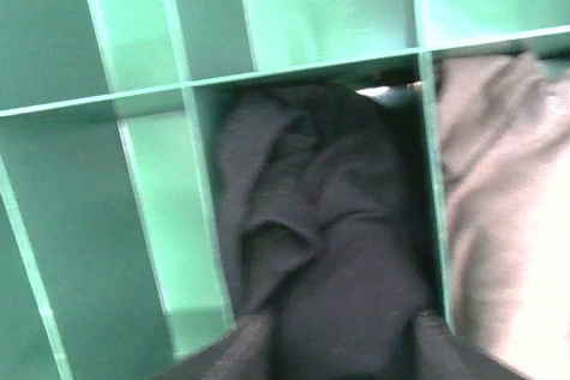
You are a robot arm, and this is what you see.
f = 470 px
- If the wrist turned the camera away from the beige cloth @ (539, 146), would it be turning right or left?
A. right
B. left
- B. left
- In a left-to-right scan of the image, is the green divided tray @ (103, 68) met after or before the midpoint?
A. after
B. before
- B. before
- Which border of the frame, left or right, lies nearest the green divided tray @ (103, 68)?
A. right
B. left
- B. left
